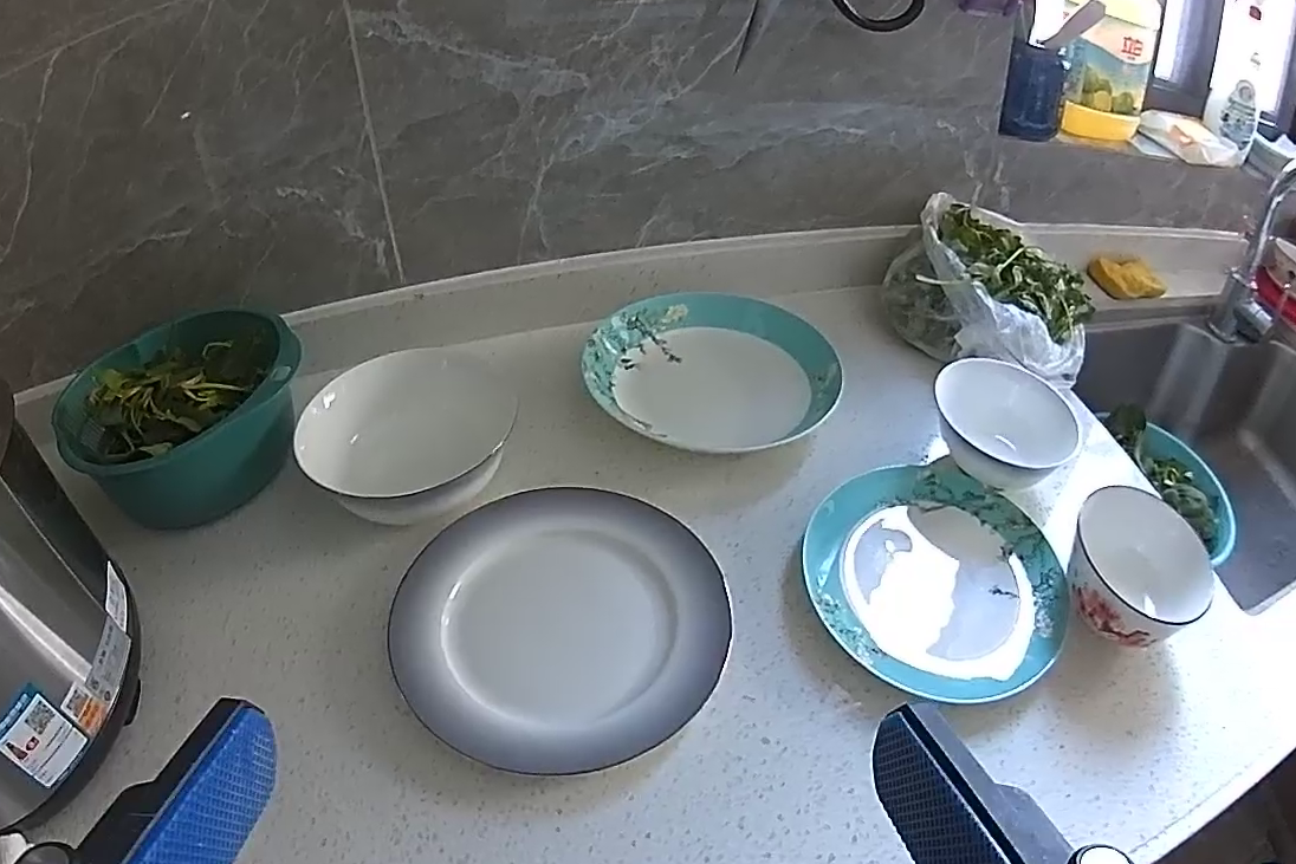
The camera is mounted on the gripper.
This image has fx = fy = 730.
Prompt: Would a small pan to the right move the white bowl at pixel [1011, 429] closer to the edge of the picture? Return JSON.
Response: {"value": "no"}

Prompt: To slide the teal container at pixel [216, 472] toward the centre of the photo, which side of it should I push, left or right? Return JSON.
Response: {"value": "left"}

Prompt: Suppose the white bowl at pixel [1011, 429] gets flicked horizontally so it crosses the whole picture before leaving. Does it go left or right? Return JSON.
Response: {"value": "left"}

